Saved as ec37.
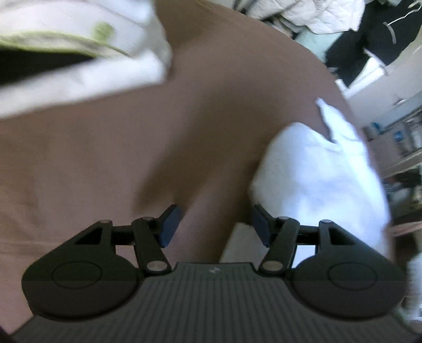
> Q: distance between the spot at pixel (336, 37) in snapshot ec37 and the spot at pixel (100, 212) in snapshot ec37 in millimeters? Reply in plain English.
The spot at pixel (100, 212) in snapshot ec37 lies at a distance from the spot at pixel (336, 37) in snapshot ec37 of about 1274 millimetres.
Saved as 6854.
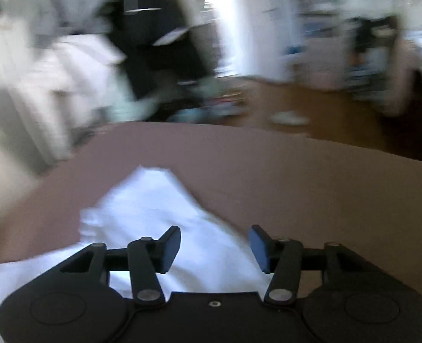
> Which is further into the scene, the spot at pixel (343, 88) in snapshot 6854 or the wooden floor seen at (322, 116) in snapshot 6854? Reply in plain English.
Between the spot at pixel (343, 88) in snapshot 6854 and the wooden floor seen at (322, 116) in snapshot 6854, the one lying at greater depth is the spot at pixel (343, 88) in snapshot 6854.
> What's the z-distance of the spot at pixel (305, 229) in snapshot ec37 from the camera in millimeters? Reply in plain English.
The image puts the spot at pixel (305, 229) in snapshot ec37 at a depth of 91 millimetres.
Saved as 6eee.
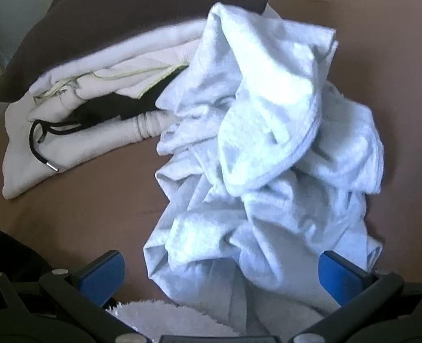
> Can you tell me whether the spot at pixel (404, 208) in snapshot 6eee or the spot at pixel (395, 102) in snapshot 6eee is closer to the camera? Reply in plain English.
Comparing how far the spot at pixel (404, 208) in snapshot 6eee and the spot at pixel (395, 102) in snapshot 6eee are from the camera, the nearer is the spot at pixel (404, 208) in snapshot 6eee.
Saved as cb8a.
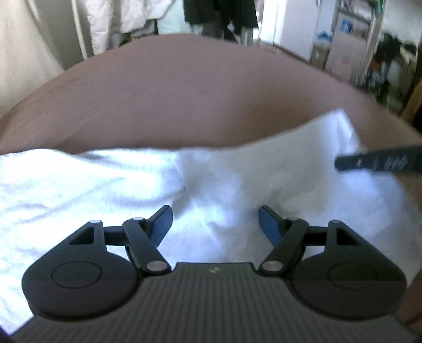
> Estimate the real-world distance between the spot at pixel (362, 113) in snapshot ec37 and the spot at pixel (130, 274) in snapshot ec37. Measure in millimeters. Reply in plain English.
distance from the spot at pixel (362, 113) in snapshot ec37 to the spot at pixel (130, 274) in snapshot ec37 is roughly 3397 millimetres
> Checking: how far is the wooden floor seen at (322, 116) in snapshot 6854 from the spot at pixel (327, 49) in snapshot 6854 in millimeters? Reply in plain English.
Between the wooden floor seen at (322, 116) in snapshot 6854 and the spot at pixel (327, 49) in snapshot 6854, the distance is 1026 millimetres.
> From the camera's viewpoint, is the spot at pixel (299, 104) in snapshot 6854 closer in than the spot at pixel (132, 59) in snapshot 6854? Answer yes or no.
no
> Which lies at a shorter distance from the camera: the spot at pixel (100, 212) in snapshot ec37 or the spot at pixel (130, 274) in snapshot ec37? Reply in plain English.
In the depth comparison of the spot at pixel (100, 212) in snapshot ec37 and the spot at pixel (130, 274) in snapshot ec37, the closer one is the spot at pixel (130, 274) in snapshot ec37.
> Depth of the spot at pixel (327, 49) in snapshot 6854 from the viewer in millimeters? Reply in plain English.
The z-distance from the camera to the spot at pixel (327, 49) in snapshot 6854 is 2030 millimetres.
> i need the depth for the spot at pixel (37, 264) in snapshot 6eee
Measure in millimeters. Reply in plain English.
The spot at pixel (37, 264) in snapshot 6eee lies at roughly 287 millimetres from the camera.
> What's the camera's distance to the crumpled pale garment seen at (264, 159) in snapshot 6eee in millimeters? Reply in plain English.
Along the camera's viewing axis, the crumpled pale garment seen at (264, 159) in snapshot 6eee is 204 millimetres out.
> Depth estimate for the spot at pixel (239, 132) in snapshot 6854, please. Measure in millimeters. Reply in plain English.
The camera's distance to the spot at pixel (239, 132) in snapshot 6854 comes out to 588 millimetres.
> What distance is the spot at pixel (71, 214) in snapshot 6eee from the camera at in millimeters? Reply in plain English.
The camera sees the spot at pixel (71, 214) in snapshot 6eee at a depth of 353 millimetres.
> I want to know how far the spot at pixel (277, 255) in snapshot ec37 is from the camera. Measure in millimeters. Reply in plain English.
The distance between the lens and the spot at pixel (277, 255) in snapshot ec37 is 67 millimetres.
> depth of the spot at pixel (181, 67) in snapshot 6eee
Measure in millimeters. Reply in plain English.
Along the camera's viewing axis, the spot at pixel (181, 67) in snapshot 6eee is 348 millimetres out.
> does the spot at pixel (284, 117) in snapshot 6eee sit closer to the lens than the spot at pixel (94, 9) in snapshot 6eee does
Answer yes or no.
yes
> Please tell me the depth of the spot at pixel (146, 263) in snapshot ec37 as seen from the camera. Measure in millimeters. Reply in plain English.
The camera is separated from the spot at pixel (146, 263) in snapshot ec37 by 61 millimetres.
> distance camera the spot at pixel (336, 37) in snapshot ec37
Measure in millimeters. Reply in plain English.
Along the camera's viewing axis, the spot at pixel (336, 37) in snapshot ec37 is 778 millimetres out.
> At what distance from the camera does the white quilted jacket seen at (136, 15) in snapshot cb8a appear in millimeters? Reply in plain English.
The range from the camera to the white quilted jacket seen at (136, 15) in snapshot cb8a is 705 millimetres.
